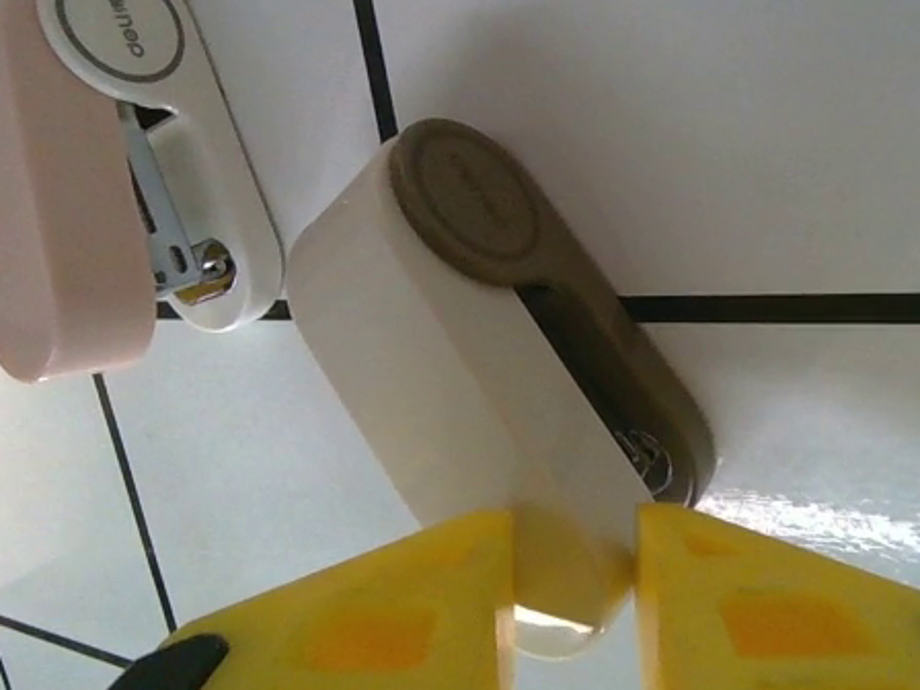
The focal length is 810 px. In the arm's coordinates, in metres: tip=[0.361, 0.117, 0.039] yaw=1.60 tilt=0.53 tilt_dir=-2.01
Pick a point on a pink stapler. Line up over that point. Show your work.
Pink stapler: pixel (35, 179)
Spot straight below the gripper: (575, 548)
Gap right in the image ≈ -0.082 m
Gap up in the image ≈ 0.039 m
Image right, in the arm's axes = (cos(yaw), sin(yaw)) = (cos(1.60), sin(1.60)) = (-0.029, 1.000)
Image up, in the arm's axes = (-sin(yaw), cos(yaw)) = (-1.000, -0.029)
Move = gap right * image right + gap up * image up = -0.082 * (-0.029, 1.000) + 0.039 * (-1.000, -0.029) = (-0.037, -0.083) m
Goal = tip + move = (0.361, 0.117) + (-0.037, -0.083) = (0.324, 0.034) m
Length of the move = sqrt((-0.037)^2 + (-0.083)^2) = 0.091 m
Lined up before moving (within 0.02 m)? 0.091 >= 0.02, so no
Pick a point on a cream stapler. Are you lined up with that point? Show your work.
Cream stapler: pixel (446, 366)
Spot straight below the gripper: (575, 548)
Gap right in the image ≈ -0.014 m
Gap up in the image ≈ 0.021 m
Image right, in the arm's axes = (cos(yaw), sin(yaw)) = (cos(1.60), sin(1.60)) = (-0.029, 1.000)
Image up, in the arm's axes = (-sin(yaw), cos(yaw)) = (-1.000, -0.029)
Move = gap right * image right + gap up * image up = -0.014 * (-0.029, 1.000) + 0.021 * (-1.000, -0.029) = (-0.021, -0.015) m
Goal = tip + move = (0.361, 0.117) + (-0.021, -0.015) = (0.340, 0.102) m
Length of the move = sqrt((-0.021)^2 + (-0.015)^2) = 0.026 m
Lined up (within 0.02 m)? 0.026 >= 0.02, so no
